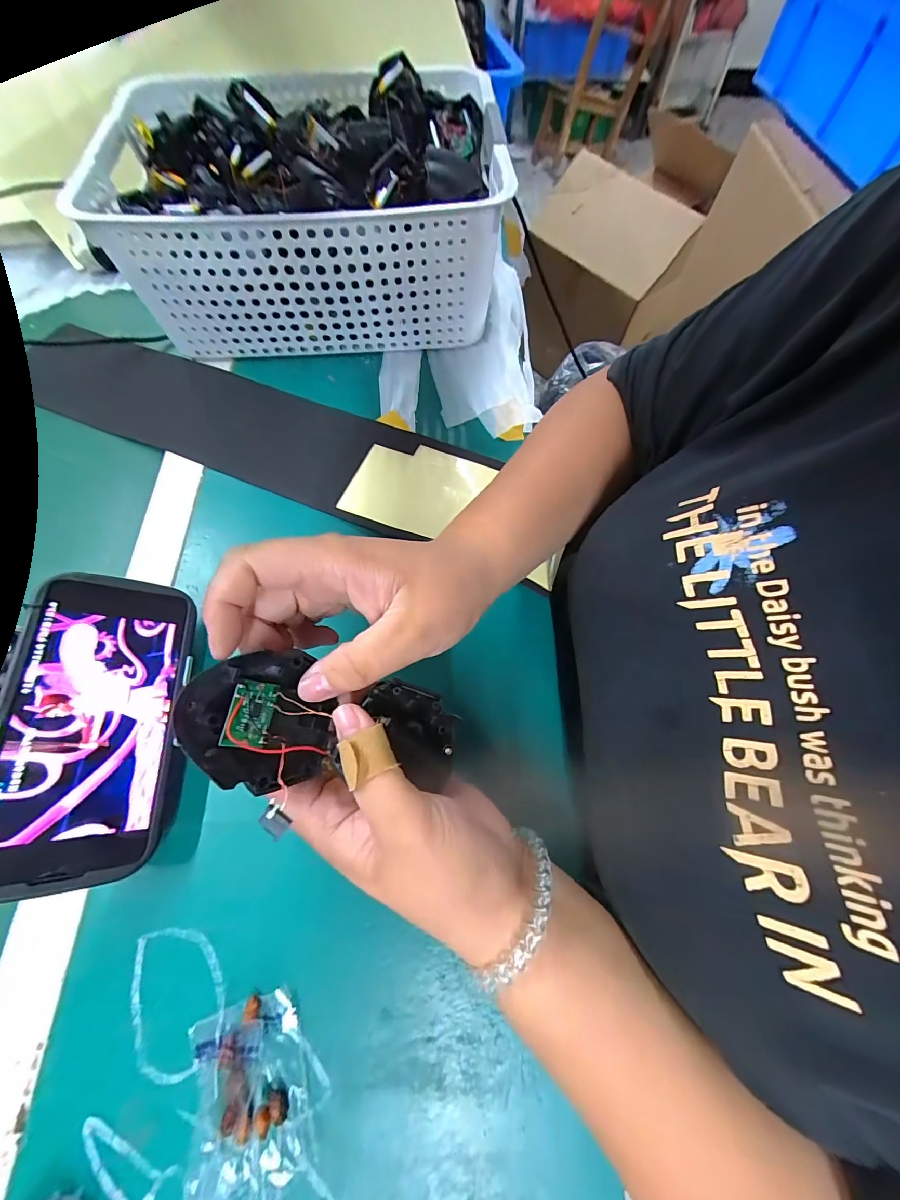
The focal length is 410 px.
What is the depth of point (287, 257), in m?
0.35
